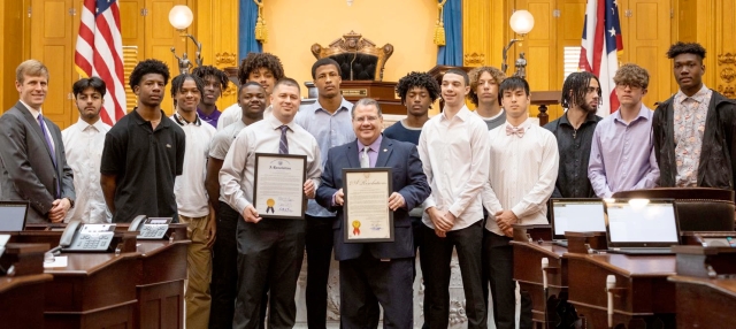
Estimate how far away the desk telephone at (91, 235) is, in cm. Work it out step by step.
Edge pixels: (61, 236), (112, 239)
True span across the view ≈ 25.0 cm
Span in the image = √((112 − 61)² + (239 − 236)²) = 51 px
Focal length ≈ 920 px
Distance = focal length × true span ÷ span in the image = 920 × 25.0 ÷ 51 = 451.0 cm
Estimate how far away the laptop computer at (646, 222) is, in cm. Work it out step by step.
Edge pixels: (606, 226), (679, 226)
True span across the view ≈ 36.5 cm
Span in the image = 679 − 606 = 73 px
Distance = focal length × true span ÷ span in the image = 920 × 36.5 ÷ 73 = 460.0 cm
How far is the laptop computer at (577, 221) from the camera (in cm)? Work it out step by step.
Edge pixels: (550, 220), (605, 220)
True span across the view ≈ 31.9 cm
Span in the image = 605 − 550 = 55 px
Distance = focal length × true span ÷ span in the image = 920 × 31.9 ÷ 55 = 533.6 cm
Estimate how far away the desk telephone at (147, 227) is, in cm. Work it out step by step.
Edge pixels: (129, 226), (168, 229)
True span across the view ≈ 21.8 cm
Span in the image = √((168 − 129)² + (229 − 226)²) = 39 px
Distance = focal length × true span ÷ span in the image = 920 × 21.8 ÷ 39 = 514.3 cm
